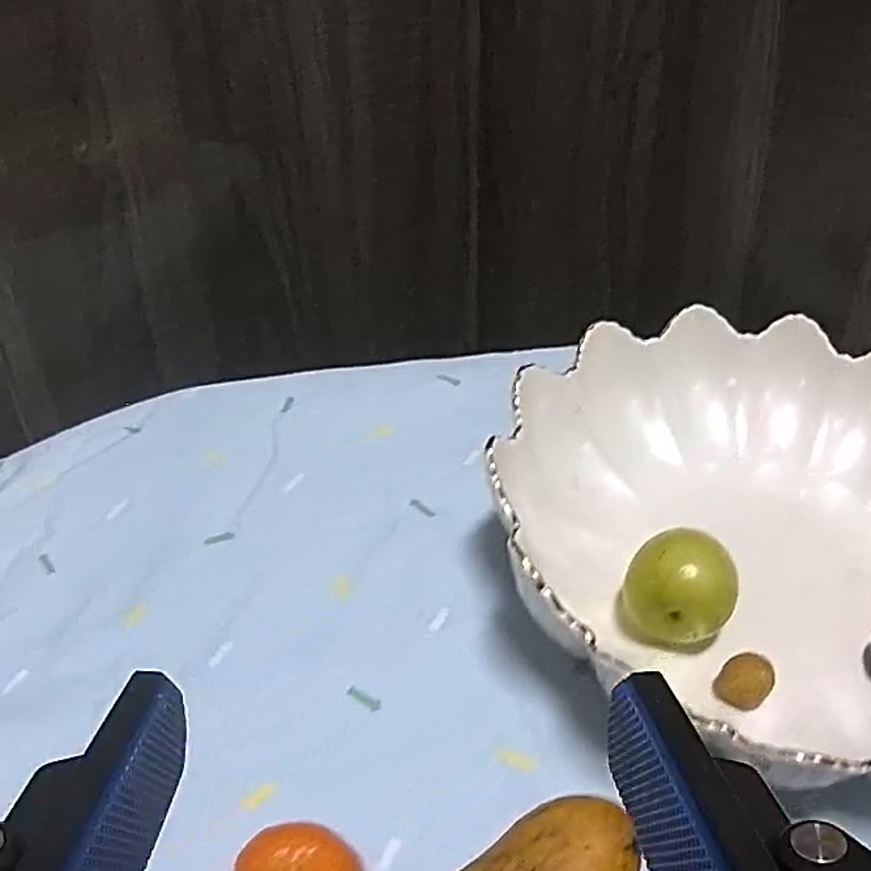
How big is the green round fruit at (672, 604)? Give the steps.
Physical size ≈ 5.0 cm
Edges: (653, 644), (708, 534)
Size in pixels = sqrt((708 - 653)^2 + (644 - 534)^2) = 123 px
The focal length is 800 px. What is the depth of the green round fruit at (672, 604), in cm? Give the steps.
Depth = focal length * physical size / size in pixels = 800 * 5.0 / 123 = 32.5 cm
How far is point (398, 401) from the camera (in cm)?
47.3
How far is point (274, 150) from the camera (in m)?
0.536
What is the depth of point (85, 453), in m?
0.443
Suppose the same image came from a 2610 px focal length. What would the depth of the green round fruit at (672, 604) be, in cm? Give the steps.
Depth = focal length * physical size / size in pixels = 2610 * 5.0 / 123 = 106.1 cm
